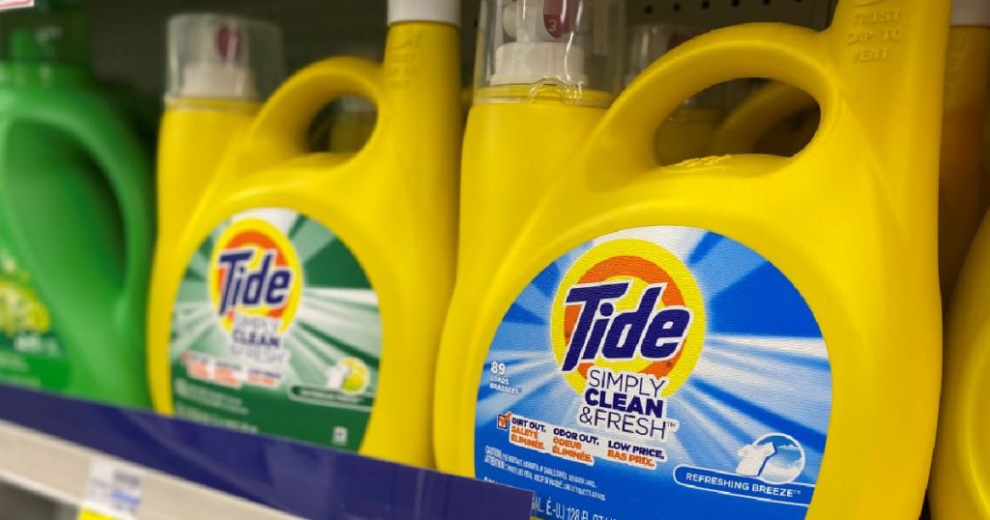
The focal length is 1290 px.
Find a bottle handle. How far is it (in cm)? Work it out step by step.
Position in the image: (706, 72)
Opposite edges: (593, 135), (825, 39)
Apparent size = √((825 − 593)² + (135 − 39)²) = 251 px
True size ≈ 12.5 cm
Depth = focal length × true size ÷ apparent size = 1290 × 12.5 ÷ 251 = 64.2 cm
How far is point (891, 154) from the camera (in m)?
0.593
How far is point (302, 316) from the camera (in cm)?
75.5
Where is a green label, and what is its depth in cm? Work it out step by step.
Position in the image: (277, 331)
Opposite edges: (236, 216), (317, 442)
Apparent size = √((317 − 236)² + (442 − 216)²) = 240 px
True size ≈ 14.2 cm
Depth = focal length × true size ÷ apparent size = 1290 × 14.2 ÷ 240 = 76.3 cm
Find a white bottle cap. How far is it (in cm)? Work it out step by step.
Position in the image: (222, 57)
Opposite edges: (168, 54), (282, 61)
Apparent size = √((282 − 168)² + (61 − 54)²) = 114 px
True size ≈ 7.3 cm
Depth = focal length × true size ÷ apparent size = 1290 × 7.3 ÷ 114 = 82.6 cm
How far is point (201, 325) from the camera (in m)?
0.797
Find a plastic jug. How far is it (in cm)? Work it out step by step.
Position in the image: (208, 109)
Opposite edges: (149, 367), (238, 16)
Apparent size = √((238 − 149)² + (367 − 16)²) = 362 px
True size ≈ 23.2 cm
Depth = focal length × true size ÷ apparent size = 1290 × 23.2 ÷ 362 = 82.7 cm
